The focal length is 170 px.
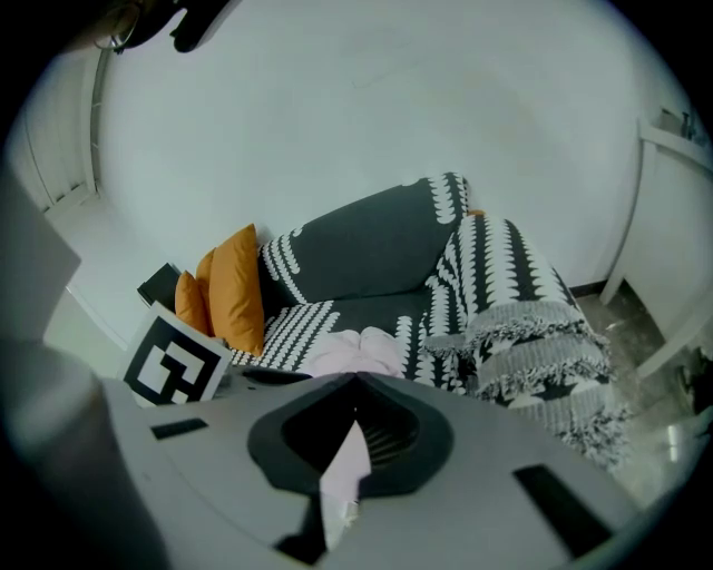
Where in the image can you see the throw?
(535, 345)

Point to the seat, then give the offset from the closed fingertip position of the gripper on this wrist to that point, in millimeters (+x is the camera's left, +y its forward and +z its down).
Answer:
(300, 323), offset (221, 535, 94)

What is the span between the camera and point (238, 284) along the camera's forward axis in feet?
1.892

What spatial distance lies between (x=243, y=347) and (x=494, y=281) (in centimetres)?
80.6

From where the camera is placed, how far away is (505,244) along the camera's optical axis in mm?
235

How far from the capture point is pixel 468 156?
33.3 centimetres

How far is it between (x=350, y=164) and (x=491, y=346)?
53.5 cm

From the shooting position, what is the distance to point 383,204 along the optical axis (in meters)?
0.439

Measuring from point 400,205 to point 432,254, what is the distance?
0.529ft

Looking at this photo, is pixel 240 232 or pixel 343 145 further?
pixel 240 232

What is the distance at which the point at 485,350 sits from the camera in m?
0.189

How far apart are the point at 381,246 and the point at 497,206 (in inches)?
14.97

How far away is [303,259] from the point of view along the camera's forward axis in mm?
601

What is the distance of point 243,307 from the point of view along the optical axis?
582 millimetres

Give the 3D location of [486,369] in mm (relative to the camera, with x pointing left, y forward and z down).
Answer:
(-172, 179, 111)

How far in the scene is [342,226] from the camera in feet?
1.652

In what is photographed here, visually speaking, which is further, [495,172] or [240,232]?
[240,232]

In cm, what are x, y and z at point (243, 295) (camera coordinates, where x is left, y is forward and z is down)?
(44.6, 58.4, 3.5)

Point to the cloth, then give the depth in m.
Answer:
(357, 352), 0.327 m

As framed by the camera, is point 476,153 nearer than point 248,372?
No
